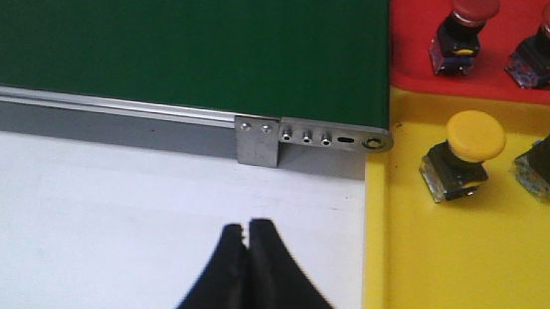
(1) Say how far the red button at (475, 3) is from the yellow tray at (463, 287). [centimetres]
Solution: 21.7 centimetres
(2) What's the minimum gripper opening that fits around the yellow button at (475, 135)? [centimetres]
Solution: 3.6 centimetres
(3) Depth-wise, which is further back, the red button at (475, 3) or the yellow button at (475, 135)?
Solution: The red button
